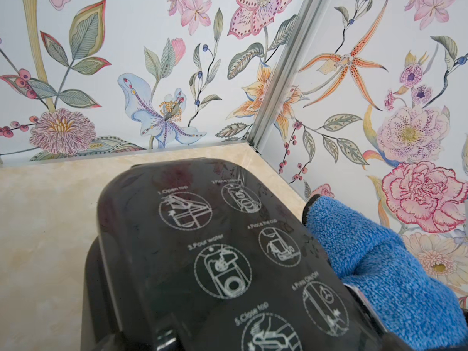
Operator: Should the gripper translate right or left in the image frame to increase separation from the blue terry cloth @ (416,305)?
(A) left (B) right
Robot: (A) left
Operator: To get to the blue terry cloth @ (416,305) in this view, which way must the machine @ (239,307) slide, left or right?
(A) left (B) right
Robot: (B) right
Operator: Destination is the machine @ (239,307). Moving the blue terry cloth @ (416,305) there: closer to the camera or farther from the camera?
(A) farther (B) closer
Robot: (B) closer
